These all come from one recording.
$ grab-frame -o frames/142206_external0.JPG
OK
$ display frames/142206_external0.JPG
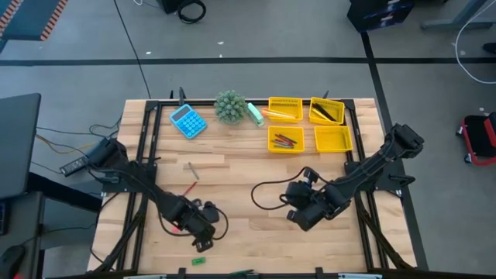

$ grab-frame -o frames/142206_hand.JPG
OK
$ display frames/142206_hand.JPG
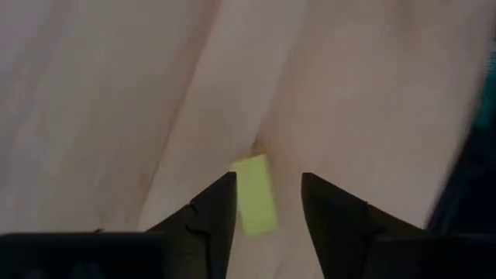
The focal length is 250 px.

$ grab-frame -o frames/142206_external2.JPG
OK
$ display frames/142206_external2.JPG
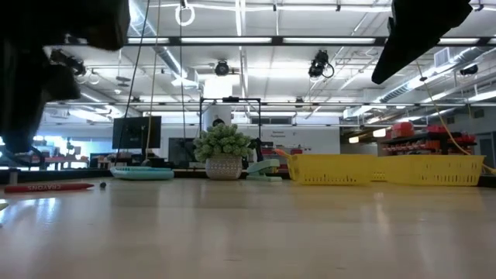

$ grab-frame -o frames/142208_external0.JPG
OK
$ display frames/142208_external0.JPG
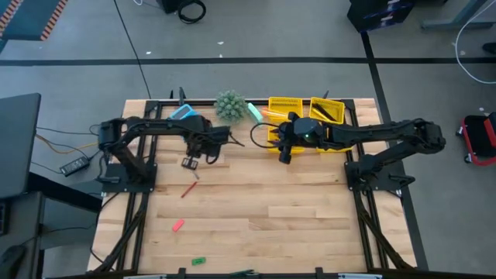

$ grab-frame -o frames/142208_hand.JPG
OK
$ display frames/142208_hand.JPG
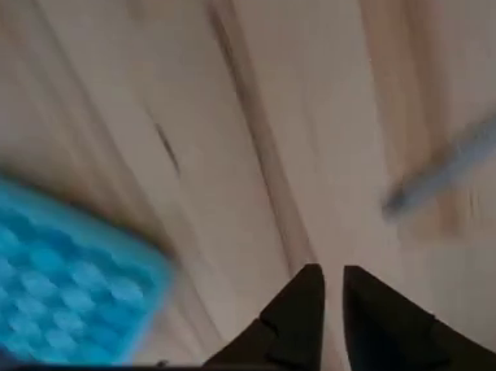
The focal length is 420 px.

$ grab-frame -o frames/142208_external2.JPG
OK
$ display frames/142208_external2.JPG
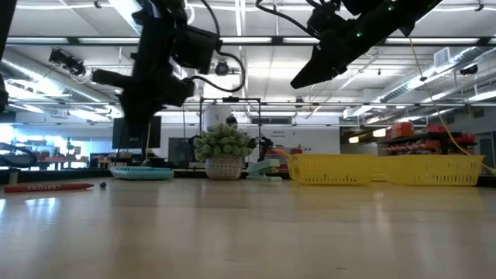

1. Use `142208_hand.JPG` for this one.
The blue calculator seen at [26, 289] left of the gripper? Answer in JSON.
{"result": true}
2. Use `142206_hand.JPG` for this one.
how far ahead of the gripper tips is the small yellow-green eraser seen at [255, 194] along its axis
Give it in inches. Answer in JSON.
{"result_in": 1.5}
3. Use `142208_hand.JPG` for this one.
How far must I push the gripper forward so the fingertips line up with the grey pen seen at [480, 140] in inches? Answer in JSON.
{"result_in": 3.1}
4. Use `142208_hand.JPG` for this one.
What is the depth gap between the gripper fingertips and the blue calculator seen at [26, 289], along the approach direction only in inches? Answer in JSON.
{"result_in": 3.1}
